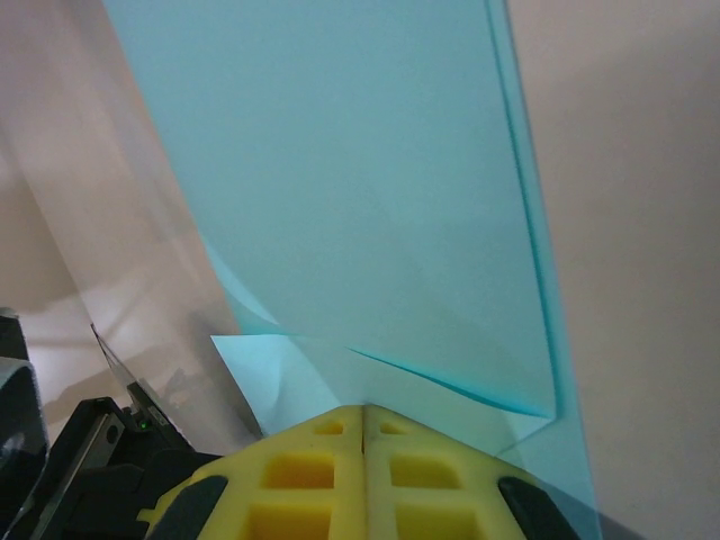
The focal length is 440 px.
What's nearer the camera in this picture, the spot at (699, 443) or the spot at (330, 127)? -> the spot at (699, 443)
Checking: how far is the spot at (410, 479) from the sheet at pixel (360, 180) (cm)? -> 5 centimetres
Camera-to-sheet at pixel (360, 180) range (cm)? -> 7 centimetres
